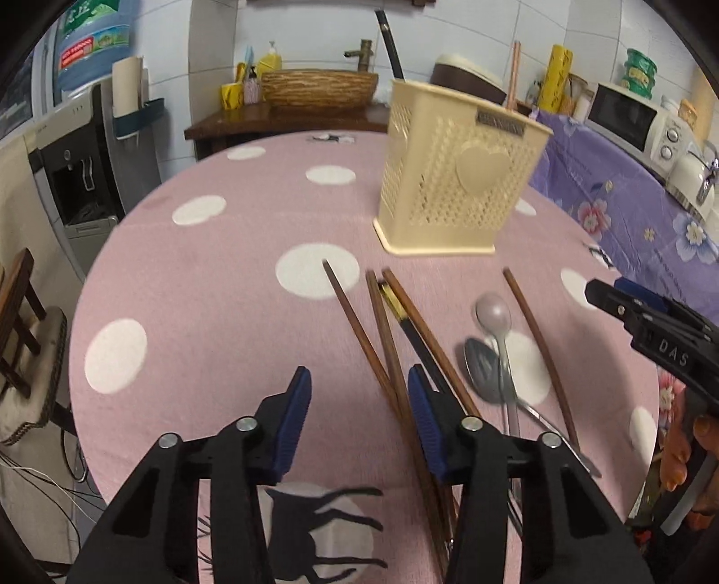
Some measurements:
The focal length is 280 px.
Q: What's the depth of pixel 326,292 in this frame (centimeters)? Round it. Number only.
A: 22
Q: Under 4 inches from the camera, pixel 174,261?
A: no
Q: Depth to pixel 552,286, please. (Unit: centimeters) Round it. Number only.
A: 26
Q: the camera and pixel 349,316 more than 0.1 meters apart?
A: yes
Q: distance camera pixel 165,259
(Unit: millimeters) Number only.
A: 223
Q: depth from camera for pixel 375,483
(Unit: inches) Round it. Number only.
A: 5
